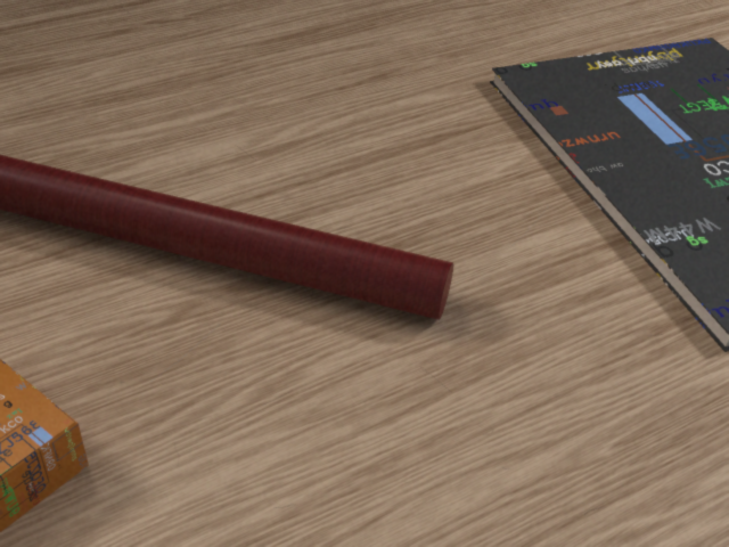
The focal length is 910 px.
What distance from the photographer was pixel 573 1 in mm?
632

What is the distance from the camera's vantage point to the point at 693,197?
1.479ft

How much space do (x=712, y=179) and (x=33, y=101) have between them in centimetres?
36.4

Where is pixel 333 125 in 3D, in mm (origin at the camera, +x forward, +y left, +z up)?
(499, 17, 81)

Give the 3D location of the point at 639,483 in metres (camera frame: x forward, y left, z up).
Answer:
(0.333, -0.100, -0.077)

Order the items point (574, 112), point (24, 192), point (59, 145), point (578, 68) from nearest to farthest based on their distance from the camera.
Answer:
point (24, 192) → point (59, 145) → point (574, 112) → point (578, 68)

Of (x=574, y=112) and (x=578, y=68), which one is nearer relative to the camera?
(x=574, y=112)

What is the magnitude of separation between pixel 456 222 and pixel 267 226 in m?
0.10

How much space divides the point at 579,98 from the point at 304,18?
189 mm

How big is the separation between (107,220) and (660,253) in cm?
24.9

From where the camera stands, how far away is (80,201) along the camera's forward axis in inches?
15.89

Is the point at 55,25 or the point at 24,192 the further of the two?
the point at 55,25

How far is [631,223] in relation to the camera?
1.418 ft

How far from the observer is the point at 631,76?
1.764 feet

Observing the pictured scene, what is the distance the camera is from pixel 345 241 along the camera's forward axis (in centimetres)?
38.7

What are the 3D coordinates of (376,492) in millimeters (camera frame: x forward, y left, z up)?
(324, -4, -78)

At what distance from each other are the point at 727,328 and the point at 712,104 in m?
0.19

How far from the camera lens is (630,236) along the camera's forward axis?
43.8cm

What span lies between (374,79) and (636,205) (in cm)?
17.8

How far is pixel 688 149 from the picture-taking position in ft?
1.58

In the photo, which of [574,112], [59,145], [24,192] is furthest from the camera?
[574,112]

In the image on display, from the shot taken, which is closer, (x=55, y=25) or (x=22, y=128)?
(x=22, y=128)

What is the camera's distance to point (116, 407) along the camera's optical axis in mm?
346
